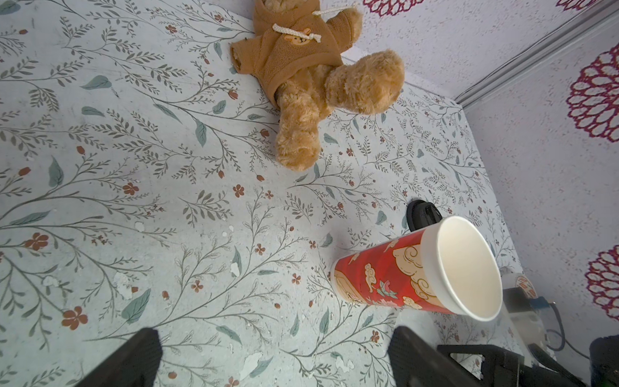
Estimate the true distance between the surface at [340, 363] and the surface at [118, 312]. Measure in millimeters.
About 265 millimeters apart.
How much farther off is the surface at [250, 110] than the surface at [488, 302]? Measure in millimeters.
The gap is 142 millimeters.
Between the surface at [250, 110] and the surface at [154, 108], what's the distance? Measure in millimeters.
Roughly 134 millimeters.
